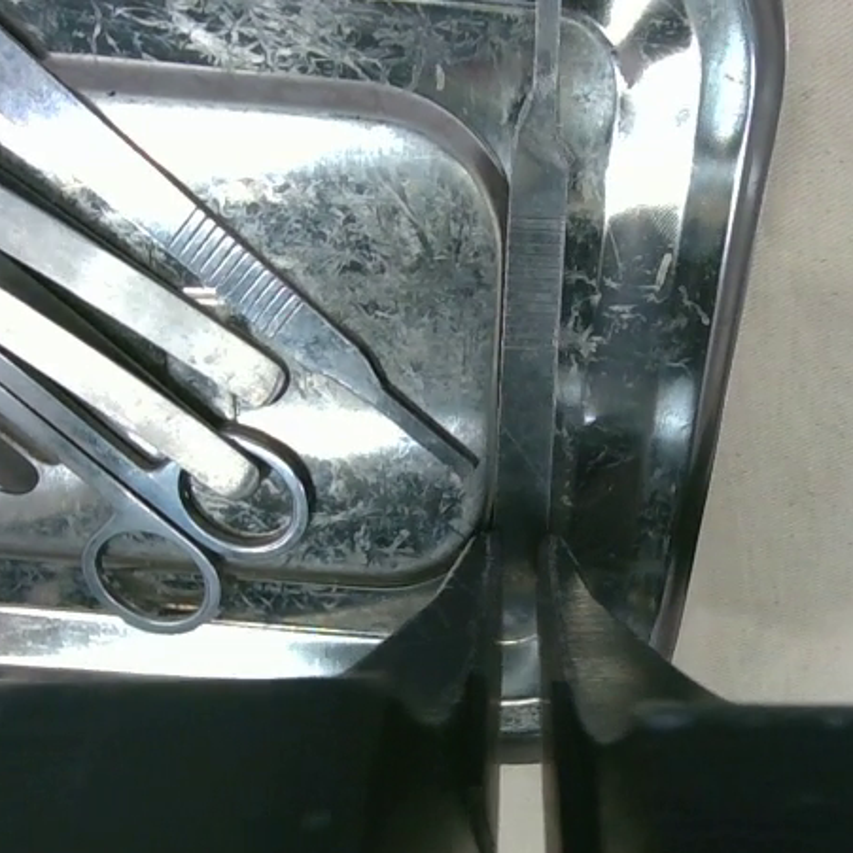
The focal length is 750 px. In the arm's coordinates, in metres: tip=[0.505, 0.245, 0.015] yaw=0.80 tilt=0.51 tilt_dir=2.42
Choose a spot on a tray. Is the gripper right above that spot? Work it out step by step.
Tray: pixel (740, 284)
Going straight down, the gripper lands at: (520, 555)
Error right in the picture ~ 0.038 m
Error up in the picture ~ 0.053 m
Picture right, in the arm's axes = (cos(yaw), sin(yaw)) = (cos(0.80), sin(0.80)) = (0.697, 0.717)
Picture up, in the arm's axes = (-sin(yaw), cos(yaw)) = (-0.717, 0.697)
Move = error right * picture right + error up * picture up = 0.038 * (0.697, 0.717) + 0.053 * (-0.717, 0.697) = (-0.012, 0.064) m
Goal = tip + move = (0.505, 0.245) + (-0.012, 0.064) = (0.493, 0.309) m
Length of the move = sqrt((-0.012)**2 + 0.064**2) = 0.065 m
Lined up (within 0.02 m)? 0.065 >= 0.02, so no
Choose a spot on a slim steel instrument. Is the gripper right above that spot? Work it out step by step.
Slim steel instrument: pixel (532, 284)
Going straight down, the gripper lands at: (520, 555)
Error right in the picture ~ 0.002 m
Error up in the picture ~ 0.054 m
Picture right, in the arm's axes = (cos(yaw), sin(yaw)) = (cos(0.80), sin(0.80)) = (0.697, 0.717)
Picture up, in the arm's axes = (-sin(yaw), cos(yaw)) = (-0.717, 0.697)
Move = error right * picture right + error up * picture up = 0.002 * (0.697, 0.717) + 0.054 * (-0.717, 0.697) = (-0.037, 0.039) m
Goal = tip + move = (0.505, 0.245) + (-0.037, 0.039) = (0.468, 0.284) m
Length of the move = sqrt((-0.037)**2 + 0.039**2) = 0.054 m
Lined up (within 0.02 m)? 0.054 >= 0.02, so no
